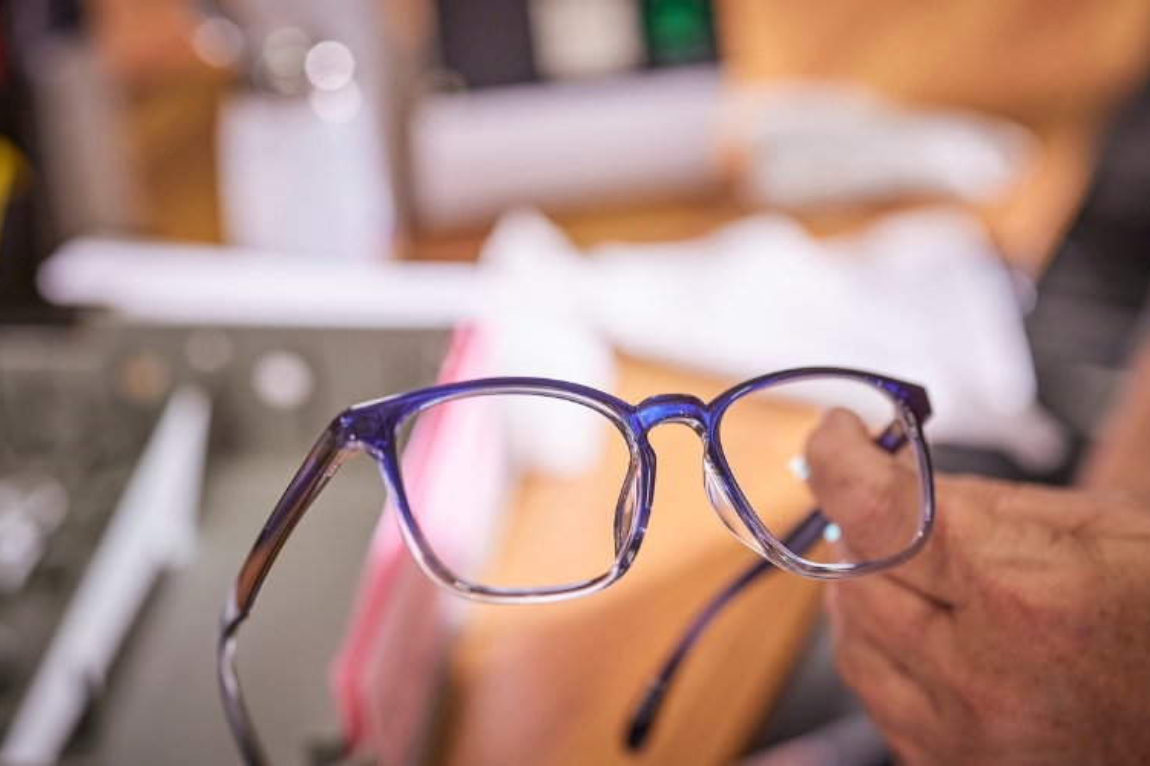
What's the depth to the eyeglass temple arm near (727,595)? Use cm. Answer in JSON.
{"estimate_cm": 30.1}
